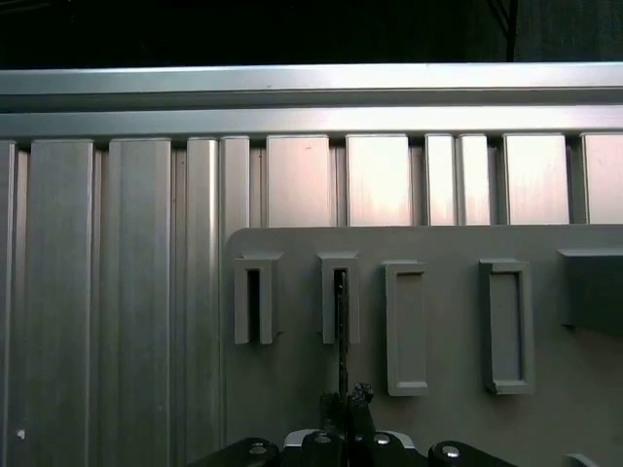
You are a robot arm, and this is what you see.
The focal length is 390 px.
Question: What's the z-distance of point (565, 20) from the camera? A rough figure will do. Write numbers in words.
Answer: Forty-one inches

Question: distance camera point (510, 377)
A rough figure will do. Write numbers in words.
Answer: Seven inches

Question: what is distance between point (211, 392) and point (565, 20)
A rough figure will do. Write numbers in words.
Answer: Fifty-one inches

